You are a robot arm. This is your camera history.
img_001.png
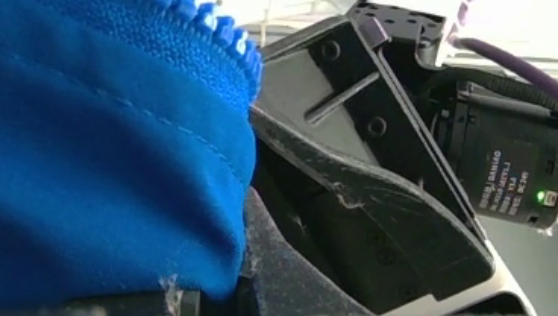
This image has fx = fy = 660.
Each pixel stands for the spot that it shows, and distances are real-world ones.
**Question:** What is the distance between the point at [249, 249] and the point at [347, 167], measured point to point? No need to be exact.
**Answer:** approximately 4in

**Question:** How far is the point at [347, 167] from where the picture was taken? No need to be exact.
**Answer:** approximately 7in

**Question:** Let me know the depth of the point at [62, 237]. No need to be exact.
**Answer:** approximately 3in

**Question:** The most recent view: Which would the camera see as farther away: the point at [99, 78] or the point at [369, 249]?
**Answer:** the point at [369, 249]

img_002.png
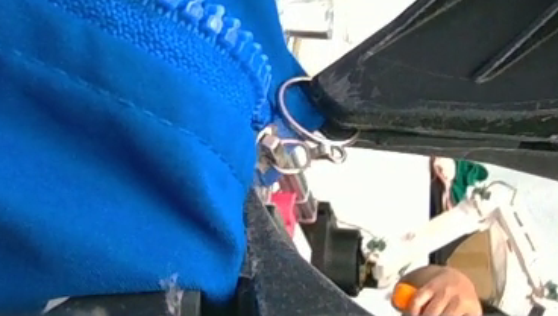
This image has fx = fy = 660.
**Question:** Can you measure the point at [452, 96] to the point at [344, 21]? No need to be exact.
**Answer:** approximately 30in

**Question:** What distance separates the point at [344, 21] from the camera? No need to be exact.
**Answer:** approximately 35in

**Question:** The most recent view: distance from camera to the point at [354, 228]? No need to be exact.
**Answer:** approximately 43in

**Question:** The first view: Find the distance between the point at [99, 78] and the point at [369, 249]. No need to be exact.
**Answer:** approximately 6in

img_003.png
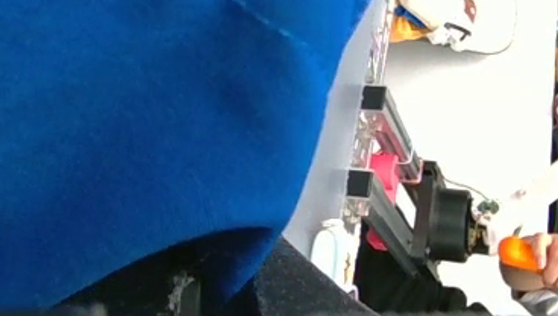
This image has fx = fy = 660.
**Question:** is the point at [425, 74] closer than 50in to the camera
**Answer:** no

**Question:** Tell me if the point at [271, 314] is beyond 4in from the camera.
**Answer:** no

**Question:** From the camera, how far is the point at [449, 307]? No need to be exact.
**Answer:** approximately 45in

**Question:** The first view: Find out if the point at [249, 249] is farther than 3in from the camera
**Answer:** yes

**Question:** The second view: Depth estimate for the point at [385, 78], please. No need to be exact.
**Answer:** approximately 6in

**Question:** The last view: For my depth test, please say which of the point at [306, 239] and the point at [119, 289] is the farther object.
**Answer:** the point at [306, 239]

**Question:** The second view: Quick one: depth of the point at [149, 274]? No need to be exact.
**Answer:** approximately 3in

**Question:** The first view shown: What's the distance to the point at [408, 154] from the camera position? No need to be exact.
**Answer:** approximately 9in

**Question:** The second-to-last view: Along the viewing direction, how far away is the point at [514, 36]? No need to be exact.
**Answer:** approximately 6in

